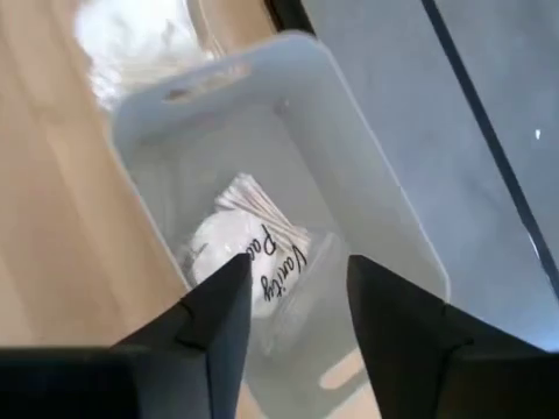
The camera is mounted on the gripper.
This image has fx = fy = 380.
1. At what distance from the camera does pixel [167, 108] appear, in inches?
Roughly 8.7 inches from the viewpoint.
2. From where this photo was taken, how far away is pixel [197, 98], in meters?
Roughly 0.233 meters.
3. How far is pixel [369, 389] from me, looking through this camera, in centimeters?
Somewhere near 29.8 centimeters.
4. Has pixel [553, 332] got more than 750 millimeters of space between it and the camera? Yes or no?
Yes
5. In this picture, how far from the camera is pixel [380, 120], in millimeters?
That's 1417 millimeters.
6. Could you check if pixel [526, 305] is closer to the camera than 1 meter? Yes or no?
No
